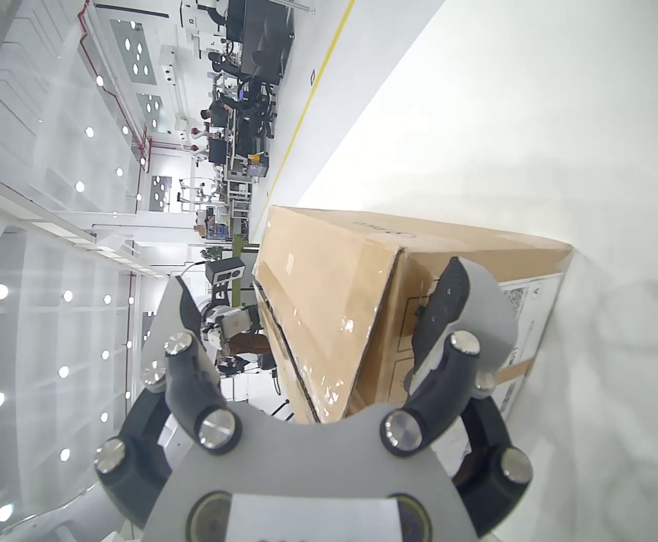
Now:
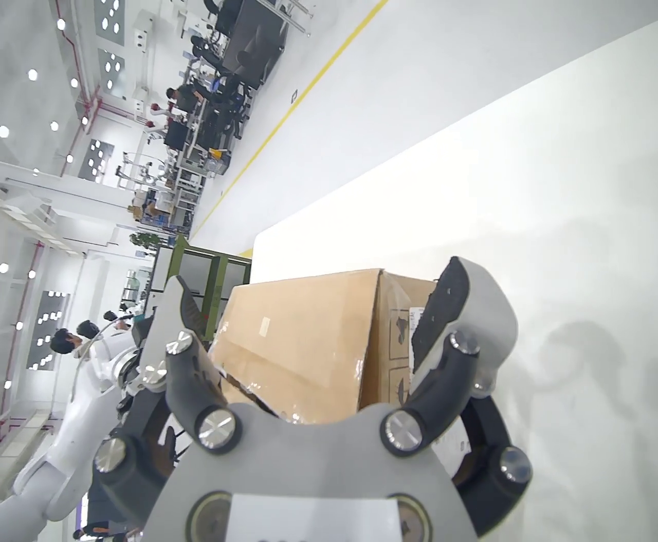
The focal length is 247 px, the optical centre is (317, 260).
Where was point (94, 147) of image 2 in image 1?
[156, 182]
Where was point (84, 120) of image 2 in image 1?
[142, 161]
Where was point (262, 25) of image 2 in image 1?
[268, 19]
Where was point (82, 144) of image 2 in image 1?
[146, 182]
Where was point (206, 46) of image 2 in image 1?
[223, 58]
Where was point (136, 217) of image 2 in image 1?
[202, 234]
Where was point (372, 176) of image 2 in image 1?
[375, 105]
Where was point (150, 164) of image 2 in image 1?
[203, 184]
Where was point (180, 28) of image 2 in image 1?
[197, 50]
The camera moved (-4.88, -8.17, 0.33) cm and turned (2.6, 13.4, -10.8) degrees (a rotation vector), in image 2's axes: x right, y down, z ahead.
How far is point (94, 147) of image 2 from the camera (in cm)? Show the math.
In image 1: (156, 182)
Lens distortion: too large to triangulate
Depth by eye ≈ 480.5 cm
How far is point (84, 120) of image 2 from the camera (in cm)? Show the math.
In image 1: (142, 161)
Lens distortion: too large to triangulate
Depth by eye ≈ 470.6 cm
